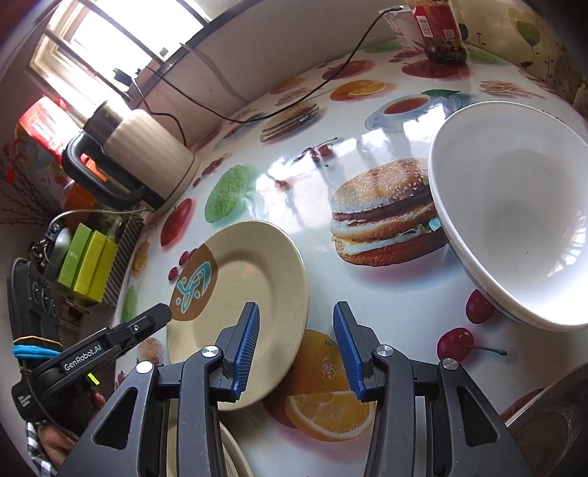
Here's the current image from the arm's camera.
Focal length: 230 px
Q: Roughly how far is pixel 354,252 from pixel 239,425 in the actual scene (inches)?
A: About 5.8in.
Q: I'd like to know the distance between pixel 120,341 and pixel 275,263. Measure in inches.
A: About 5.0in.
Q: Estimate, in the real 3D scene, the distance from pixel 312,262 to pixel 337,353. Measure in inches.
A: About 2.5in.
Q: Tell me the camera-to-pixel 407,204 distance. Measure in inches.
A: About 5.3in.
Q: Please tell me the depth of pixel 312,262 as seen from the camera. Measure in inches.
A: About 6.1in.
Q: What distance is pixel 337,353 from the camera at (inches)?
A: About 4.7in.
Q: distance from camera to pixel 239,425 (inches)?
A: About 4.9in.
